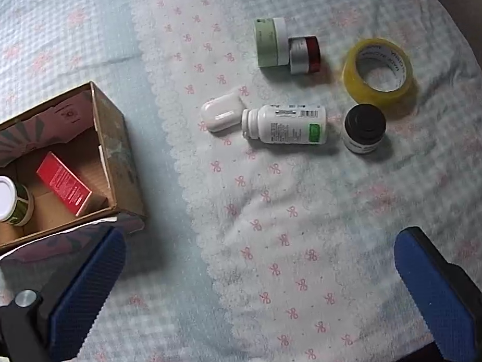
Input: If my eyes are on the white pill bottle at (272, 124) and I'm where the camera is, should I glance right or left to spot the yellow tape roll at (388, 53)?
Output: Right.
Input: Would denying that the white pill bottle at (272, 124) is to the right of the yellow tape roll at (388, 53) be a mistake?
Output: No.
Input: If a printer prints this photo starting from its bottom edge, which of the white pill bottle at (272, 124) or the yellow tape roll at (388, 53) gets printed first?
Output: The white pill bottle.
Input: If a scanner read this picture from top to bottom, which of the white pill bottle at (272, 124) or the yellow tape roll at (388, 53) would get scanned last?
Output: The white pill bottle.
